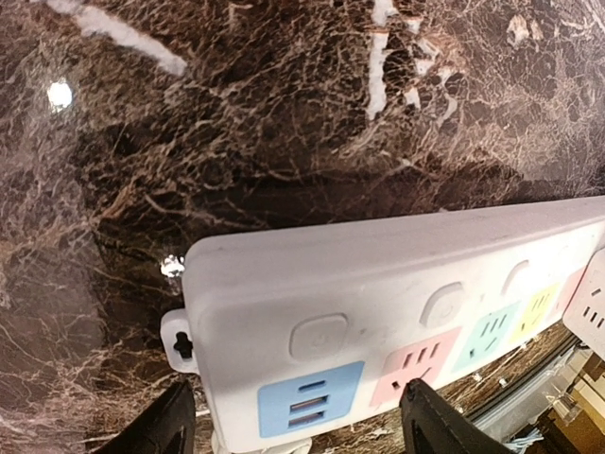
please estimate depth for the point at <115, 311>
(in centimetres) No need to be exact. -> 9 cm or so.
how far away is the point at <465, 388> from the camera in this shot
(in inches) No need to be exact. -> I'd say 9 in.
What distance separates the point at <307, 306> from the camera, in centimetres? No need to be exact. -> I'd say 7 cm.
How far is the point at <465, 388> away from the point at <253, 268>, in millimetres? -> It's about 246 mm.
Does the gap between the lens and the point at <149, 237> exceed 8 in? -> No.
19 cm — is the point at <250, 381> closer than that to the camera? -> Yes.
